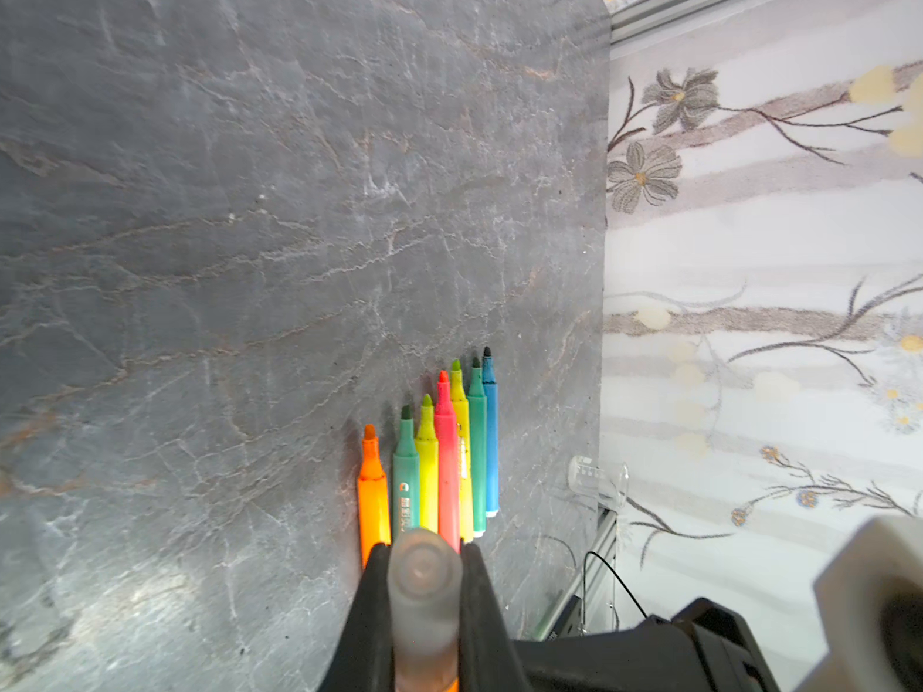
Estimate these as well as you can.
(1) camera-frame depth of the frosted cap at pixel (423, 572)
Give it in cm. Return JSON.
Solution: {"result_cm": 8.0}
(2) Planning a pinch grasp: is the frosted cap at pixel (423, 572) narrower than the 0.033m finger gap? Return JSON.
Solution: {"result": true}
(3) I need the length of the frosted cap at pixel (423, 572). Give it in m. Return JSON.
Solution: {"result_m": 0.025}
